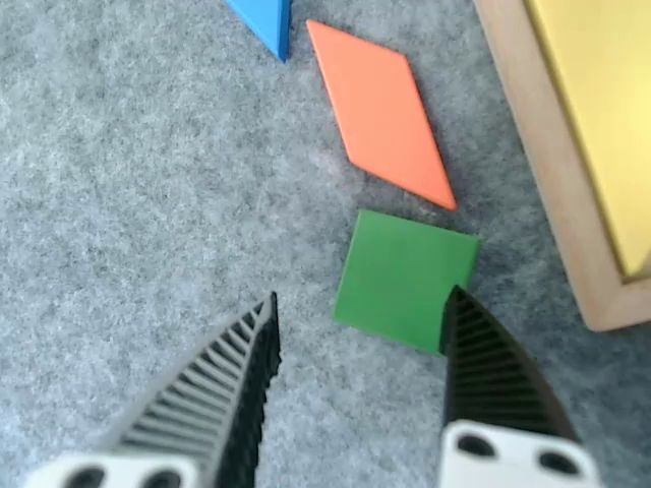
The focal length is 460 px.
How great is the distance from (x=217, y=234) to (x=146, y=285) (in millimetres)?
34

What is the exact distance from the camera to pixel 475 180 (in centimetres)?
13.8

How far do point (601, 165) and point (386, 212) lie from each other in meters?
0.060

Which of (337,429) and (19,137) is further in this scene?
(19,137)

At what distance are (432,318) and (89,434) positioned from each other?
0.451 ft

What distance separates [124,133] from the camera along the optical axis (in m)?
0.173

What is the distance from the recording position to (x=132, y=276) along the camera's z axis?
0.563 ft

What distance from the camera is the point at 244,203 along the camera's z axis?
0.521ft

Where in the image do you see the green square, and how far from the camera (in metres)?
(402, 280), 0.134 metres

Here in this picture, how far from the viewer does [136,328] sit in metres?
0.171

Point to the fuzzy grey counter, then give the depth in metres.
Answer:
[123,153], 0.173 metres

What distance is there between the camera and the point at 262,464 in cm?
15.6

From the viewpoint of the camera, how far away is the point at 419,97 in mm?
135

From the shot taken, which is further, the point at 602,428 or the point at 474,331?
the point at 602,428

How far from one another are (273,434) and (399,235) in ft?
0.262

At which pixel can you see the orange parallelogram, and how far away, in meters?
[381, 113], 0.137 meters

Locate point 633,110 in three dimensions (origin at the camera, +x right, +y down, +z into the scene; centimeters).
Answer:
(8.1, -3.6, 12.0)

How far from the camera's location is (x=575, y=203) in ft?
0.403

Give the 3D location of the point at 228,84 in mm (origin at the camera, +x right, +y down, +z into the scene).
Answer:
(-33, -57, 161)

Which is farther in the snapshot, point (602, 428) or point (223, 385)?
point (602, 428)
